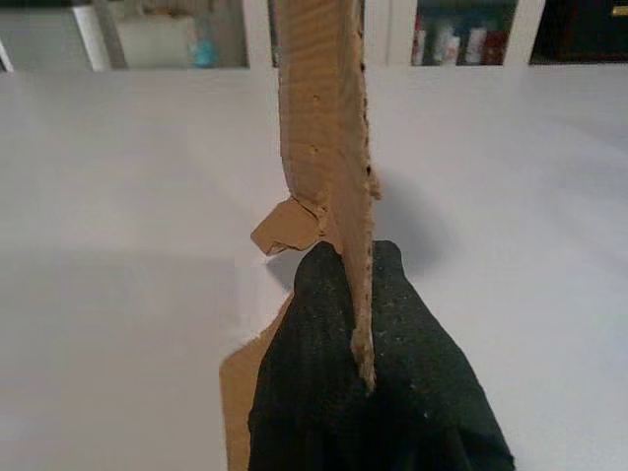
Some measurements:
the spot at pixel 219,17 or the spot at pixel 190,304 farther away:
The spot at pixel 219,17.
the spot at pixel 512,48 distance from lens:
91.1 centimetres.
which nearer the spot at pixel 344,361 or the spot at pixel 579,281:
The spot at pixel 344,361.
